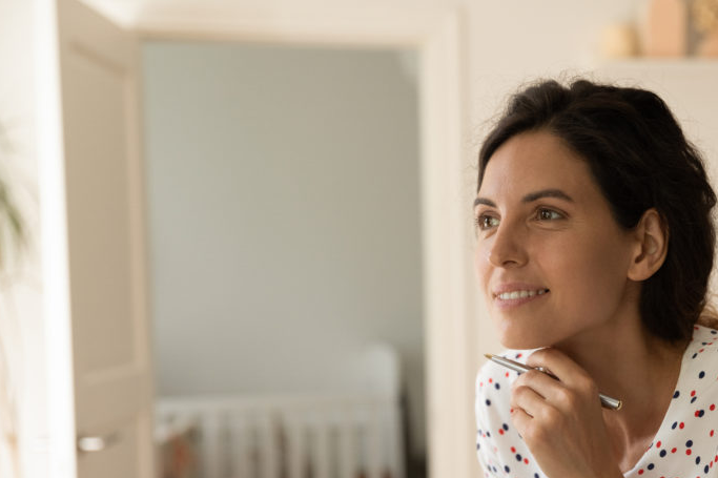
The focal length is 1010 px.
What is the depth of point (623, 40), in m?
3.18
